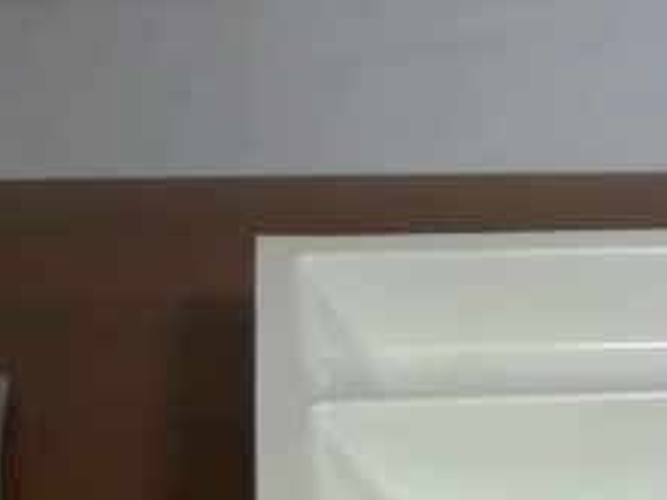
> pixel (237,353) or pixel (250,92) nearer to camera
pixel (237,353)
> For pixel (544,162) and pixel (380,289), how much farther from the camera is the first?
20.2 cm
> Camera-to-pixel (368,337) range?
44.2 cm
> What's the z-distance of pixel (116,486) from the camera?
36.8 cm
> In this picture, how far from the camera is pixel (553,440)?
34.7 cm
